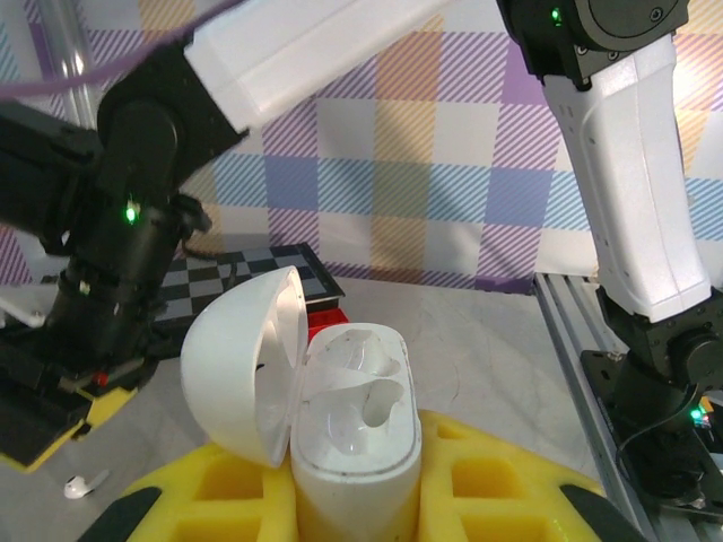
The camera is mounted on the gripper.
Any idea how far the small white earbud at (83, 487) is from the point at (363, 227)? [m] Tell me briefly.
About 0.50 metres.
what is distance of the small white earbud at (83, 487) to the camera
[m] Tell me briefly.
It's about 0.34 metres away.
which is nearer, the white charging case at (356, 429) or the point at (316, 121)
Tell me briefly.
the white charging case at (356, 429)
